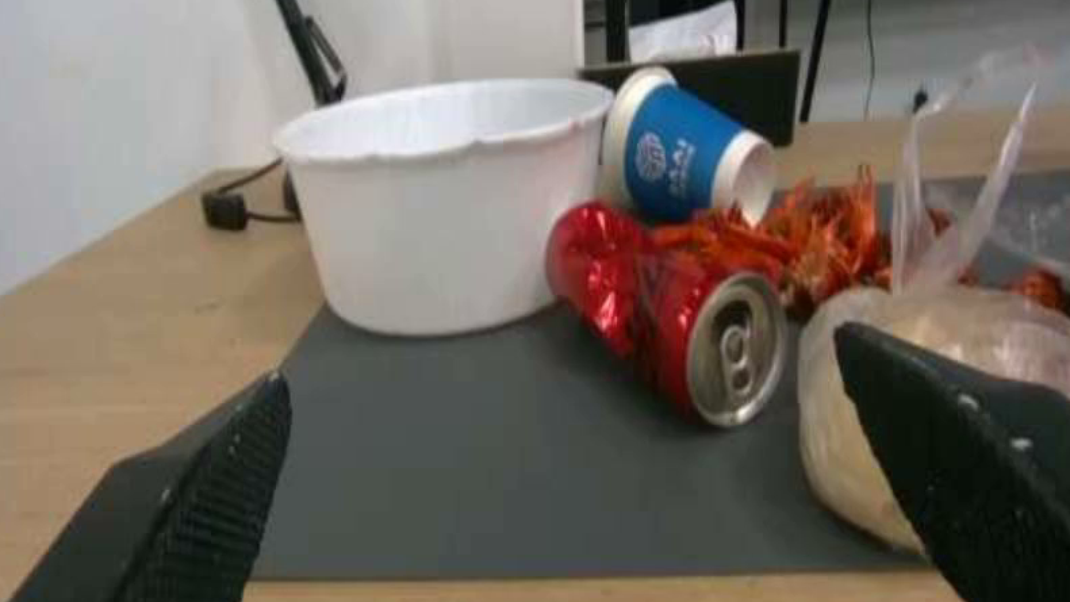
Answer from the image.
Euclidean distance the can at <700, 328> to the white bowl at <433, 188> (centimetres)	15
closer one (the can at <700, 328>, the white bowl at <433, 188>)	can
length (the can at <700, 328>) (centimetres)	13
